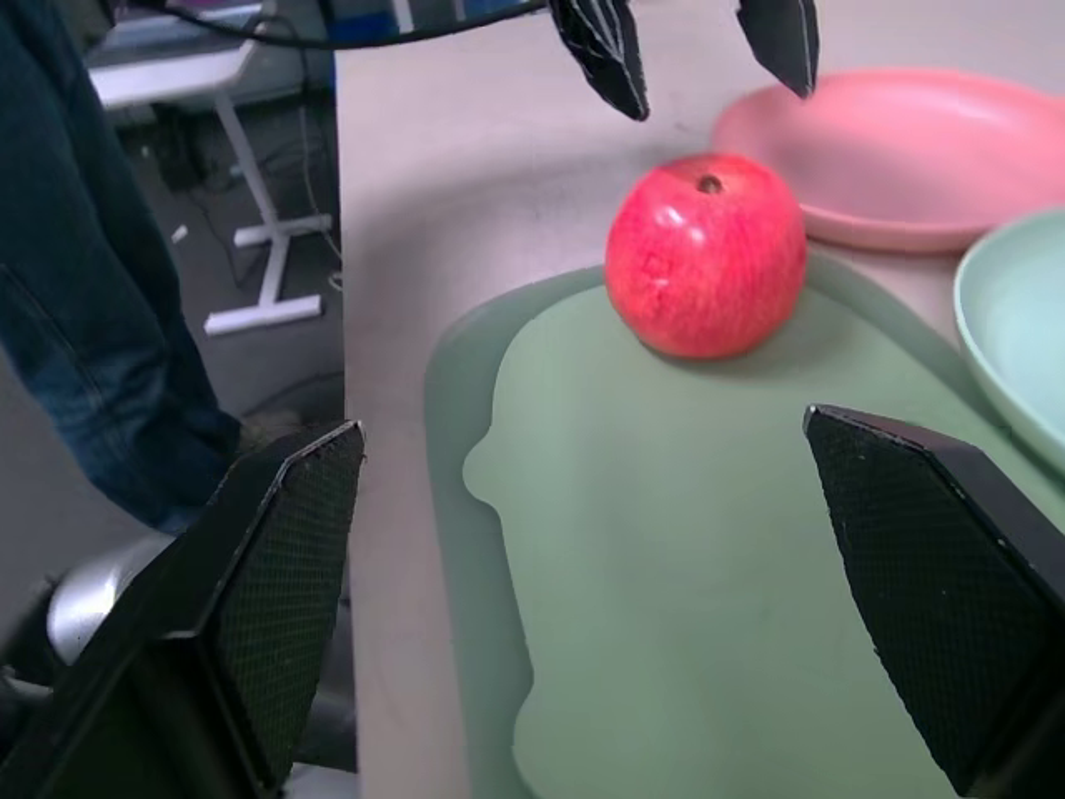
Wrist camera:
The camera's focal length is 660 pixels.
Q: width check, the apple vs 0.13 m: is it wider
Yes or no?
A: No.
